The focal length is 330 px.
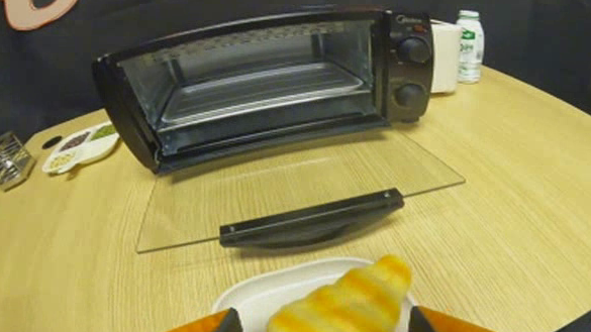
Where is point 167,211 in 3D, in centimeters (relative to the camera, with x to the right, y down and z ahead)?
(-14.3, 5.4, 34.5)

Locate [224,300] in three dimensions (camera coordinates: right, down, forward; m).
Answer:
(-0.056, 0.114, 0.227)

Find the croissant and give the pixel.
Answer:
[329, 326]

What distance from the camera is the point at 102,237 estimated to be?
1.052 ft

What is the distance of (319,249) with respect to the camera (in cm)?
27.5

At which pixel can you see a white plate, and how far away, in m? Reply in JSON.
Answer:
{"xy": [267, 296], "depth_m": 0.233}

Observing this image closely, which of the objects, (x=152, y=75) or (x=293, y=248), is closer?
(x=293, y=248)

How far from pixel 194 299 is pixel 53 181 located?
41.5 cm

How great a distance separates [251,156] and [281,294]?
23.0 centimetres

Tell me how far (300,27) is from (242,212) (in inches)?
9.01

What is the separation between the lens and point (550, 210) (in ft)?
0.889

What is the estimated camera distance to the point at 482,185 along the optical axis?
32.3cm

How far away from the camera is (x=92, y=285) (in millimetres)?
260

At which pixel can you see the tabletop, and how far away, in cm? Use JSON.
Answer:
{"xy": [539, 210], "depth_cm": 27.5}

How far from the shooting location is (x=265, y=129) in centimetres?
39.7

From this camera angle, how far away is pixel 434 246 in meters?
0.258

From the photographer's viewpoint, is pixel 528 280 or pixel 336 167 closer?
pixel 528 280

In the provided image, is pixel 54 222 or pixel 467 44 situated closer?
pixel 54 222

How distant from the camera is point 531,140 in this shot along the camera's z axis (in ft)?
1.305

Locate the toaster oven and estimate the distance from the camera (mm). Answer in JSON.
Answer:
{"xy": [267, 84], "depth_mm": 445}

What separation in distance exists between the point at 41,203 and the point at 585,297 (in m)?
0.687
